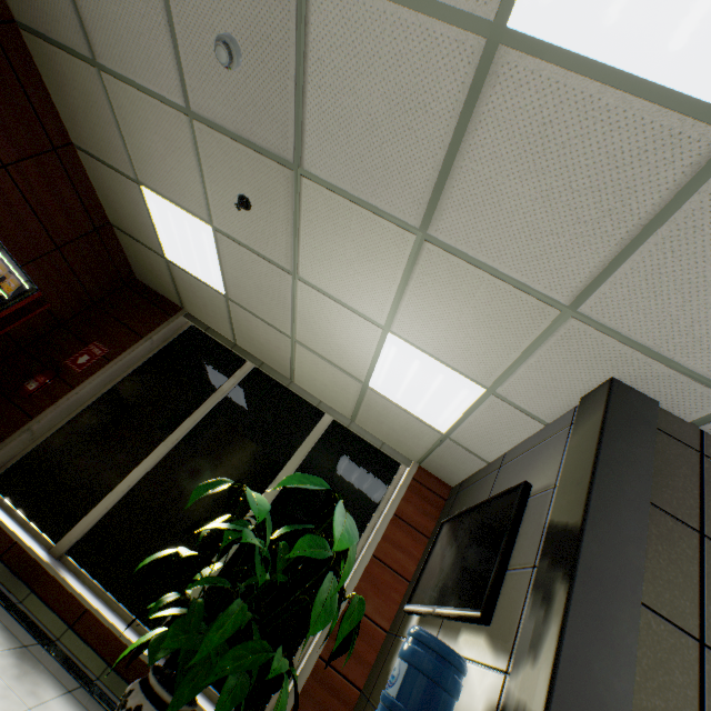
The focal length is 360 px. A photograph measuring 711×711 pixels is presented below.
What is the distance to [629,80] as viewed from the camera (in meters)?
1.37

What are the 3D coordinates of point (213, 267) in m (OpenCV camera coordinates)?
(-1.59, -0.99, 3.99)

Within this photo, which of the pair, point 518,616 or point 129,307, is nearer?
point 518,616

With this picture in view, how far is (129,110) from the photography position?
3.01 m

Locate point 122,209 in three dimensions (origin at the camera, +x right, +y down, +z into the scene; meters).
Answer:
(-2.77, -1.74, 4.23)

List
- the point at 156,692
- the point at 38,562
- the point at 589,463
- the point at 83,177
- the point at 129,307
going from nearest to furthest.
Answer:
the point at 589,463 → the point at 156,692 → the point at 38,562 → the point at 83,177 → the point at 129,307

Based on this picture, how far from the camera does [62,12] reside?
2.68m

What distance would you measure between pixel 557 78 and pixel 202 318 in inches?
189

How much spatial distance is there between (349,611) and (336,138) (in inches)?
144

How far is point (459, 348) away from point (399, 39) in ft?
6.27

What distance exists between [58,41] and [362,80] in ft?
9.55

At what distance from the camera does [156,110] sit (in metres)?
2.84

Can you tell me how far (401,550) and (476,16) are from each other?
4376 mm

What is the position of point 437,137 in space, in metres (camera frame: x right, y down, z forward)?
(0.43, -1.14, 1.86)

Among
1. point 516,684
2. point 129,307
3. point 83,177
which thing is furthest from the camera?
point 129,307

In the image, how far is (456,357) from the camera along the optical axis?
2.87 metres

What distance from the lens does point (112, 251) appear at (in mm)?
4930

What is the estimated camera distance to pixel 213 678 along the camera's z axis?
2.36 m

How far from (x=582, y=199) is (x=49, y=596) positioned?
204 inches

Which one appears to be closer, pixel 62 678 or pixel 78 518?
pixel 62 678

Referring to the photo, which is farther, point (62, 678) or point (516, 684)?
point (62, 678)

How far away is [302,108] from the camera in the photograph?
7.06ft

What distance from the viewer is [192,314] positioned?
17.2 feet
